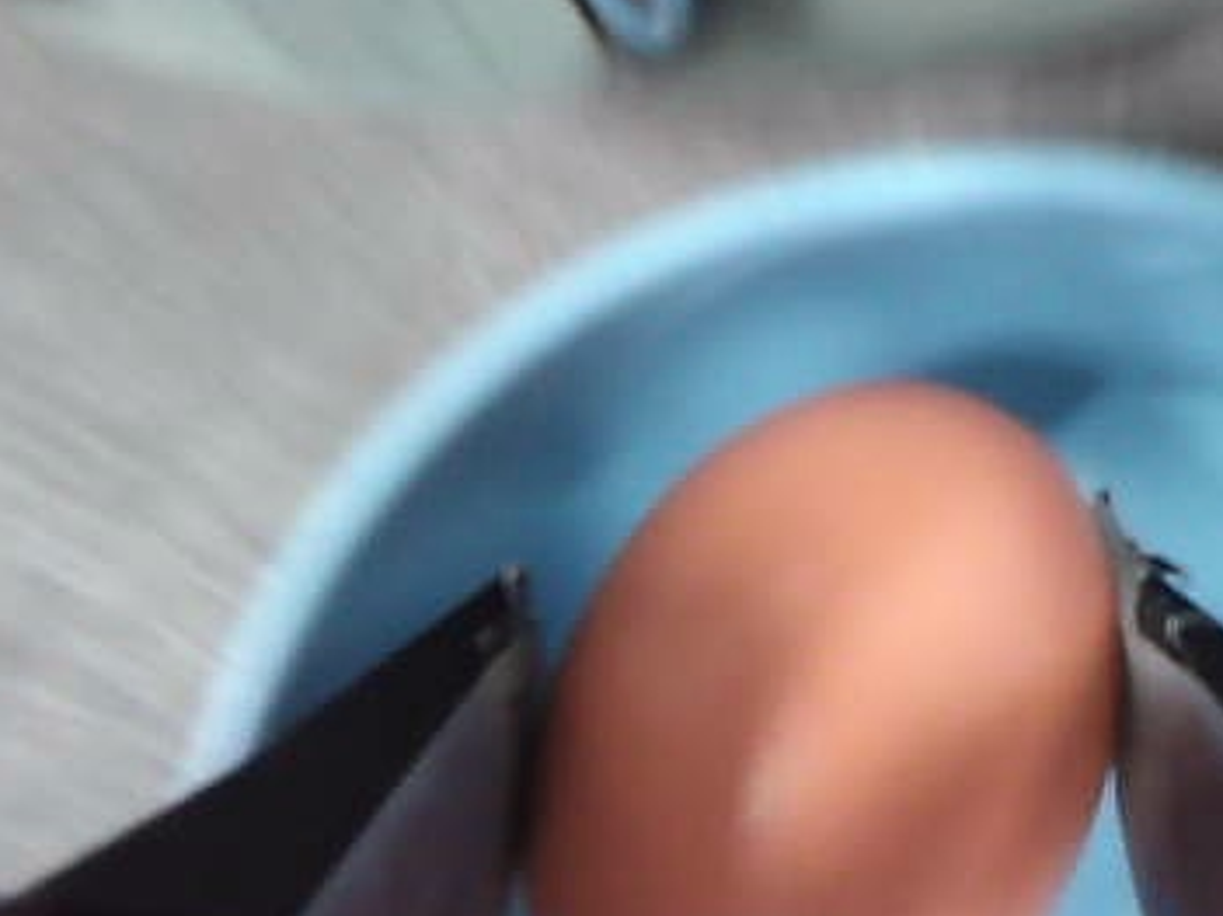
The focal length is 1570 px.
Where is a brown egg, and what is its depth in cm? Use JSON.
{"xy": [824, 747], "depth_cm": 10.4}
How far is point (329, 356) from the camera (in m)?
0.18
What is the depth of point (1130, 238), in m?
0.12
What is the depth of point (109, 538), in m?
0.18
